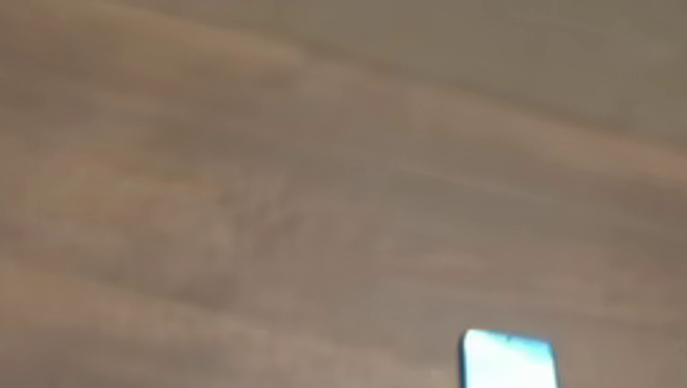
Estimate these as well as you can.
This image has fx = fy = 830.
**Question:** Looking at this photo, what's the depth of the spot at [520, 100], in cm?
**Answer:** 91.7 centimeters

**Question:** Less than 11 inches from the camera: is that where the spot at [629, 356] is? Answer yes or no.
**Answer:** no

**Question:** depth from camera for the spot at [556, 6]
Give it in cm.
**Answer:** 83.9 centimeters

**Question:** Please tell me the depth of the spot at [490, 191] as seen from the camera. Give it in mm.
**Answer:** 800 millimeters

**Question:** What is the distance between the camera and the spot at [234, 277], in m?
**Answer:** 0.654 meters

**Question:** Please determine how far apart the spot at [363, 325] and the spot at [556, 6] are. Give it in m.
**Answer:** 0.409 meters

